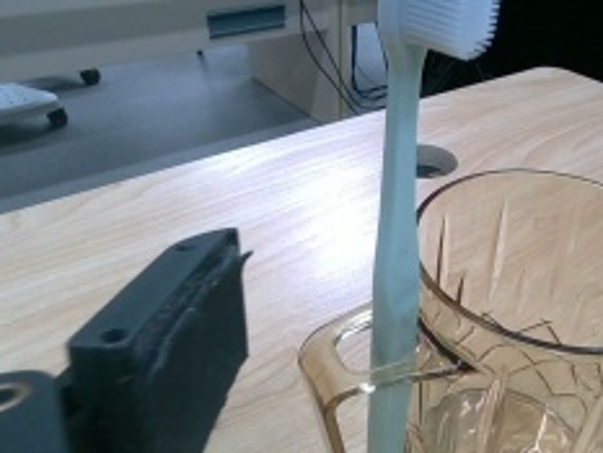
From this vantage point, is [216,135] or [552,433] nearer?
[552,433]

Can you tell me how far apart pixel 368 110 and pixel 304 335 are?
166.7 centimetres

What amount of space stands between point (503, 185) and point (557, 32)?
4.439 feet

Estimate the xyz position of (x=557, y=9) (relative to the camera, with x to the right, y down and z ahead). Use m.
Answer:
(0.622, -0.532, 1.286)

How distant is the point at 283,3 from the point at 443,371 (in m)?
1.477

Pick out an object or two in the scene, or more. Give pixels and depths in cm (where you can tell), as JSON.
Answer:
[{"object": "amber glass cup", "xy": [531, 355]}, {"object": "pale toothbrush", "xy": [402, 239], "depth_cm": 11.5}]

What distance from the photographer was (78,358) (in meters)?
0.067

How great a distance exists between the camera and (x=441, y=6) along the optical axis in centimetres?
7.9

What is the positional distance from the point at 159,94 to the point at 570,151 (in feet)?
5.858

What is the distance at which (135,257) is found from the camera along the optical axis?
310mm

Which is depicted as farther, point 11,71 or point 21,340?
point 11,71

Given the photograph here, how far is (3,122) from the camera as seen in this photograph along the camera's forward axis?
1.716 m

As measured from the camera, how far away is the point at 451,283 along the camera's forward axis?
19.0cm

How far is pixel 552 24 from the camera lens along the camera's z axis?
1314 millimetres

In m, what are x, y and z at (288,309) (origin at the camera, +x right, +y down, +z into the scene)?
(-0.005, 0.039, 0.270)

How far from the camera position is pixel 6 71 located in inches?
50.01

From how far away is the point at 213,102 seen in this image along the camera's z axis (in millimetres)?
1936
